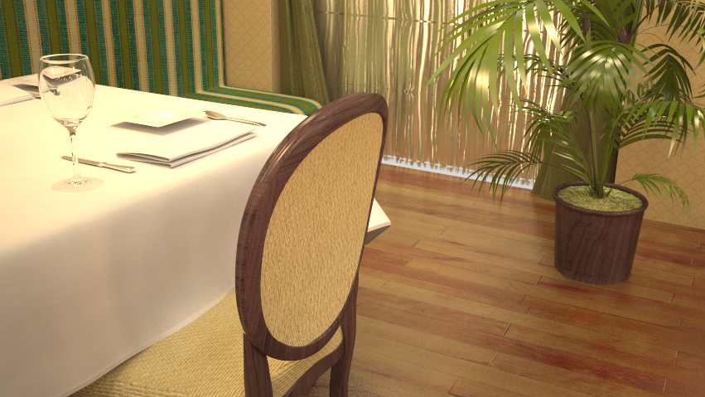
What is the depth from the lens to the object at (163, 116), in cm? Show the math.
Opposite edges: (110, 116), (204, 116)
Actual size across the view ≈ 22.2 cm
Apparent size = 204 - 110 = 94 px
Focal length ≈ 730 px
Depth = focal length * actual size / apparent size = 730 * 22.2 / 94 = 172.4 cm
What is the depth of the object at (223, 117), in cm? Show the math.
Opposite edges: (204, 112), (264, 126)
Actual size across the view ≈ 15.0 cm
Apparent size = sqrt((264 - 204)^2 + (126 - 112)^2) = 62 px
Depth = focal length * actual size / apparent size = 730 * 15.0 / 62 = 176.6 cm
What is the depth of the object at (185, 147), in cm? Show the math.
Opposite edges: (118, 157), (253, 127)
Actual size across the view ≈ 29.3 cm
Apparent size = sqrt((253 - 118)^2 + (157 - 127)^2) = 138 px
Depth = focal length * actual size / apparent size = 730 * 29.3 / 138 = 155.0 cm
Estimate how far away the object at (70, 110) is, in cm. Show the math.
Opposite edges: (64, 53), (74, 191)
Actual size across the view ≈ 24.0 cm
Apparent size = sqrt((74 - 64)^2 + (191 - 53)^2) = 138 px
Depth = focal length * actual size / apparent size = 730 * 24.0 / 138 = 127.0 cm
